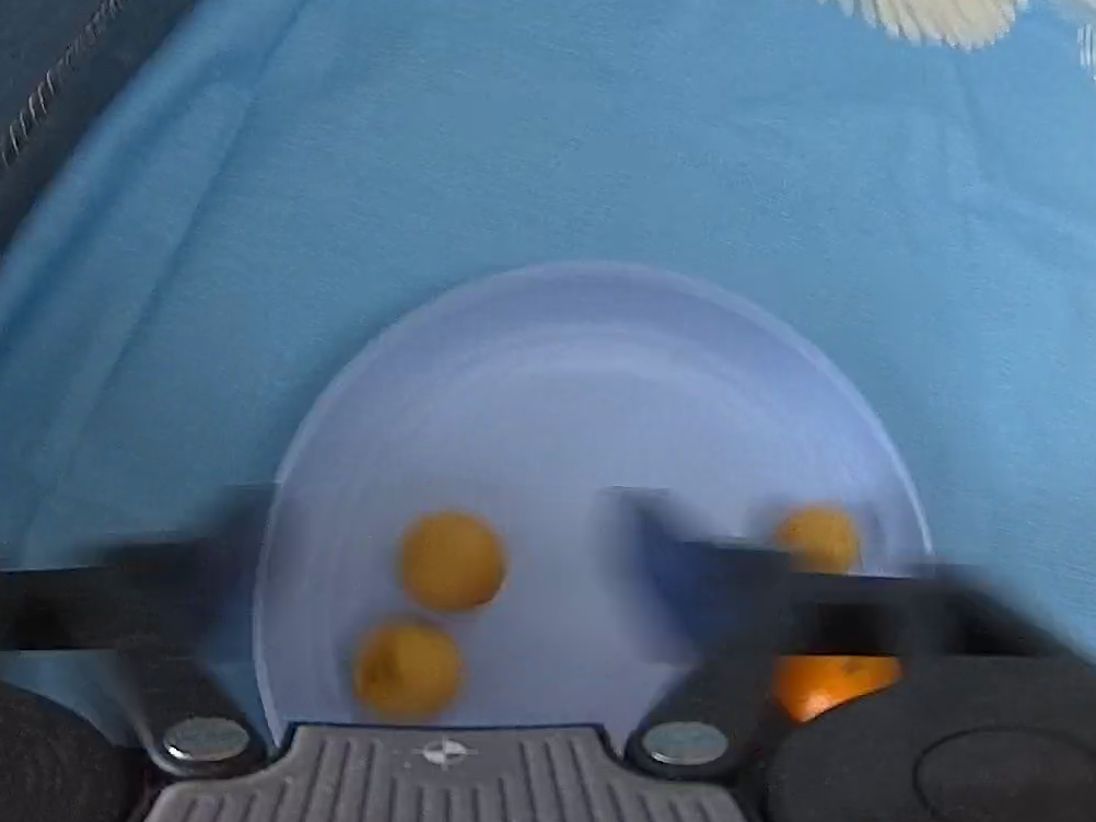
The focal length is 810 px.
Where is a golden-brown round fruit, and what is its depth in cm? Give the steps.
Location: (452, 555)
Edge pixels: (398, 561), (505, 561)
Size in pixels = 505 − 398 = 107 px
True size ≈ 2.8 cm
Depth = focal length × true size / size in pixels = 810 × 2.8 / 107 = 21.2 cm
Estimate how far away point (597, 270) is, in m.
0.240
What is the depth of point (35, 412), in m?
0.221
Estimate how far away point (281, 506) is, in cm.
19.7
